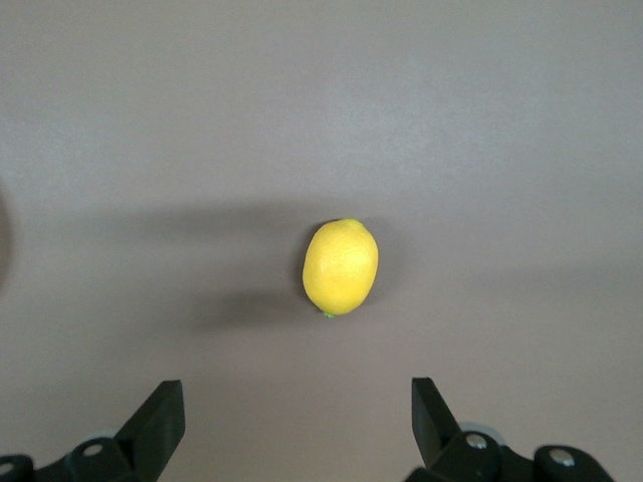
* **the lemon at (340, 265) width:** 6 centimeters.
